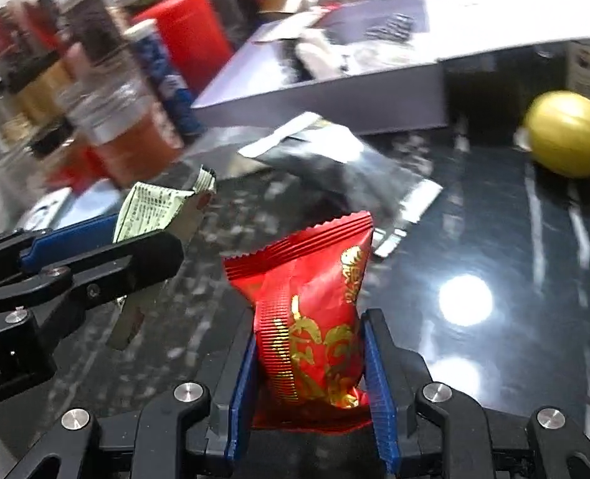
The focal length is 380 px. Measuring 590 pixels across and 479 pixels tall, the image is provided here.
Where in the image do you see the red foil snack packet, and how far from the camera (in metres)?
[315,309], 0.104 metres

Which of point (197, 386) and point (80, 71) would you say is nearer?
point (197, 386)

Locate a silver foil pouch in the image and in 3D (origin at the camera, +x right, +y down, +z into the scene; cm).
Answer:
[346, 166], at (3.1, -4.3, 22.5)

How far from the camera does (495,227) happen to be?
209 millimetres

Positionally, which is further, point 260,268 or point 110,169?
point 110,169

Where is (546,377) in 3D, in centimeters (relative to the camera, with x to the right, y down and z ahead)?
(11.7, 6.7, 14.4)

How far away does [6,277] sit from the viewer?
13.6 cm

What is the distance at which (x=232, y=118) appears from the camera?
13.24 inches

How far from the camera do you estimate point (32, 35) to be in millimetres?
370

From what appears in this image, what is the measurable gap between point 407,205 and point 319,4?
1.175ft

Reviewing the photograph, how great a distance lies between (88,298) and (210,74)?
38.1cm

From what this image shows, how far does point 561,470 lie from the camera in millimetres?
49

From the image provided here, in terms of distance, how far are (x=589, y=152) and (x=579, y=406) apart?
0.469ft

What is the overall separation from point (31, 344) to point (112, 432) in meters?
0.032

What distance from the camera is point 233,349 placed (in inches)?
3.82

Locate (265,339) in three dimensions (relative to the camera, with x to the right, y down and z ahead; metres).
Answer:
(-0.008, 0.028, 0.104)

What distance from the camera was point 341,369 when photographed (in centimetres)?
10.3

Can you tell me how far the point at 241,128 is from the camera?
0.304 m

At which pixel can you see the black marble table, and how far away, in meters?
(539, 353), 0.153 meters

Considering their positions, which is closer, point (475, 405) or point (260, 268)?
point (475, 405)
